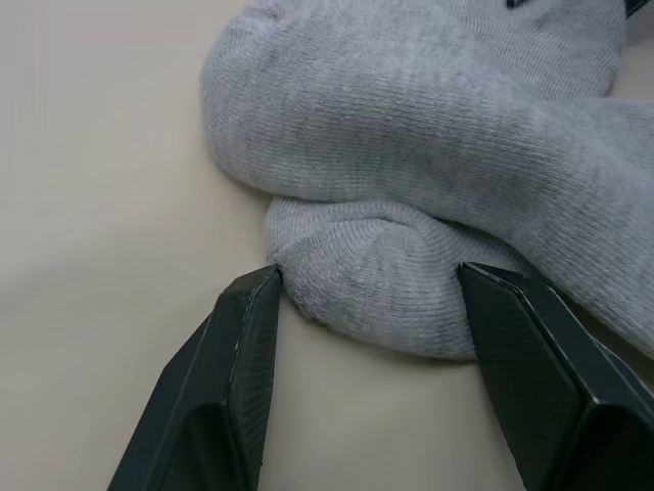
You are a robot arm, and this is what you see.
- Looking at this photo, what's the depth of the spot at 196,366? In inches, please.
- About 2.5 in
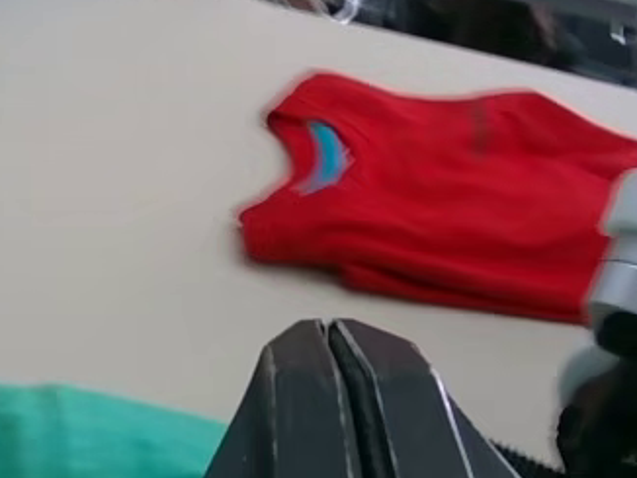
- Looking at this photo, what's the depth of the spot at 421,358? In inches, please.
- About 3.2 in
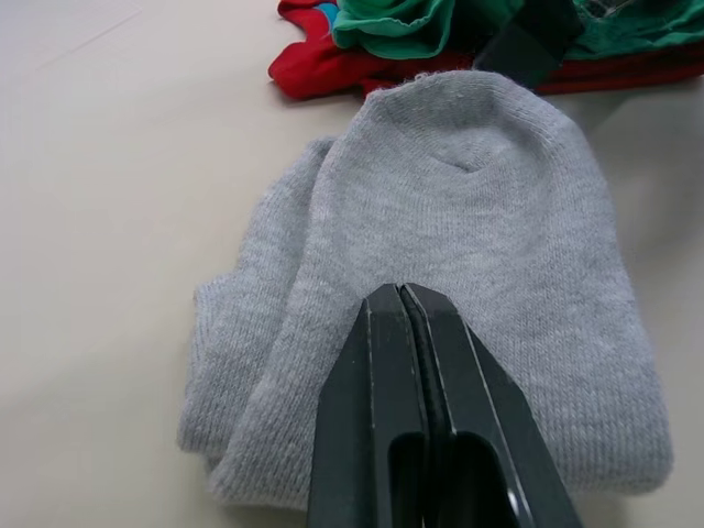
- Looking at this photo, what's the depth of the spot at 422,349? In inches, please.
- About 2.8 in
